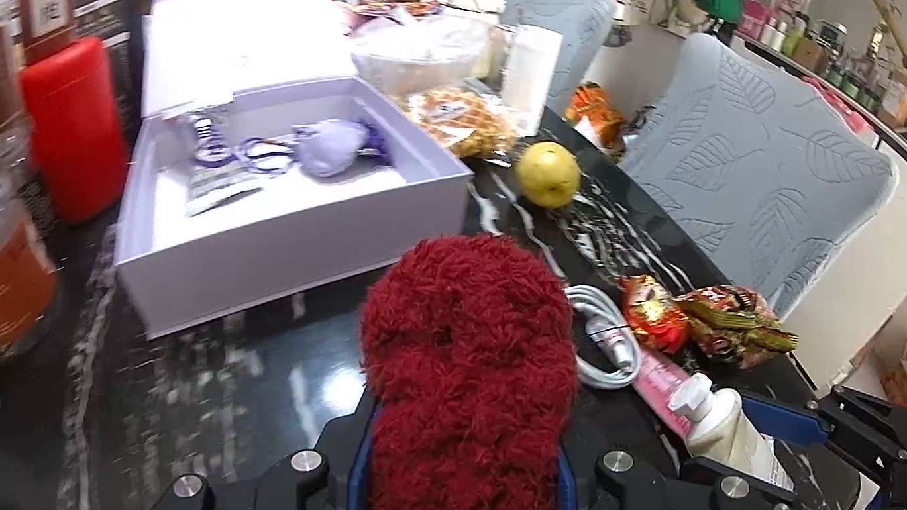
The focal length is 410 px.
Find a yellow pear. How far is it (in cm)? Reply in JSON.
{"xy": [547, 175], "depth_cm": 31.2}
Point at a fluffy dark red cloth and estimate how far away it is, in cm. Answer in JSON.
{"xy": [466, 413], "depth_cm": 8.3}
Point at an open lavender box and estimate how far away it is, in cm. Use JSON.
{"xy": [287, 188], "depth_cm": 30.8}
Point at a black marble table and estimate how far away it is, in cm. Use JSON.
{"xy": [208, 400], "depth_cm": 17.5}
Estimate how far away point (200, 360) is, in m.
0.191
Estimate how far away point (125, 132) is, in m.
0.315
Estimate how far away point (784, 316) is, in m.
0.435
